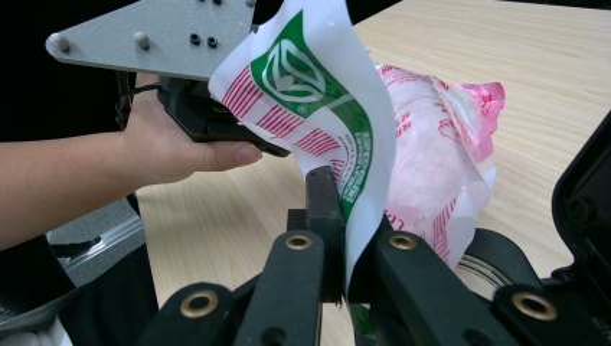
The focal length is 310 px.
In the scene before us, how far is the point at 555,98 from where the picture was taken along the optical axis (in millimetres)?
301

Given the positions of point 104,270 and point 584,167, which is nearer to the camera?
point 584,167

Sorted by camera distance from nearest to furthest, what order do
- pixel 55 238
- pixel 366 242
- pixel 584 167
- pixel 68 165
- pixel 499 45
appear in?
pixel 366 242, pixel 584 167, pixel 68 165, pixel 499 45, pixel 55 238

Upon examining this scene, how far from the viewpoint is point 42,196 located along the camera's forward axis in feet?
0.828

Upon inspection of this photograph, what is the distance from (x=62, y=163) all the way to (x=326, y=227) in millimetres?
260

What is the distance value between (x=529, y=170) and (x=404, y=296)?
9.95 inches

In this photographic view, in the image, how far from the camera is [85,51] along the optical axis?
118mm

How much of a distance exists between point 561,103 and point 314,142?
1.039 ft

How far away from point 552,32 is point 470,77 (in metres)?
0.129

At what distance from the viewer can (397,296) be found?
61 millimetres

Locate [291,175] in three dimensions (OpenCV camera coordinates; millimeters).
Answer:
(-14, 3, 324)

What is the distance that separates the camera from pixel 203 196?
1.107 ft

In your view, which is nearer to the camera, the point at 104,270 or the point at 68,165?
the point at 68,165

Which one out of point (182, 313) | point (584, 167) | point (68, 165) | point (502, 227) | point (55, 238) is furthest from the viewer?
point (55, 238)

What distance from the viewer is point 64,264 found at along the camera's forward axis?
1220mm

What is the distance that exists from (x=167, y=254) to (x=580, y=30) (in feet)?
1.706

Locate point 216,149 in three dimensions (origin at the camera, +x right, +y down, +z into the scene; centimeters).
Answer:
(-5.5, -1.5, 19.7)

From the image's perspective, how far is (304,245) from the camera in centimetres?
7.2

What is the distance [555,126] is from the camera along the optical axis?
0.276 metres

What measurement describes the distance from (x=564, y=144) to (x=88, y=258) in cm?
148.2

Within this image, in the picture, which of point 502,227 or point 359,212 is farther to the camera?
point 502,227

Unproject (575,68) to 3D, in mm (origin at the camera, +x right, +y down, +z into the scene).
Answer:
(281, -108, 323)

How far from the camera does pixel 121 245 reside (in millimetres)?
1228
